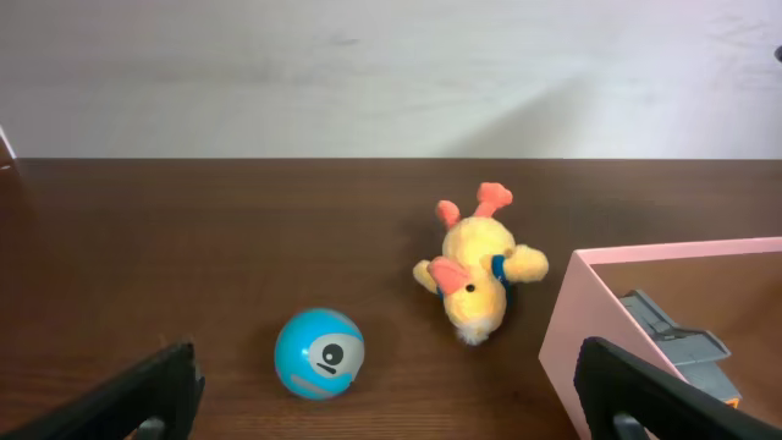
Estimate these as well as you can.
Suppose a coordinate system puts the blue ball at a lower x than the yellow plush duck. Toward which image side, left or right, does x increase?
Right.
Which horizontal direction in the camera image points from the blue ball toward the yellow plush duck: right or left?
Right.
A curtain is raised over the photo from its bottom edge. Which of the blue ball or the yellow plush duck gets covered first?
The blue ball.
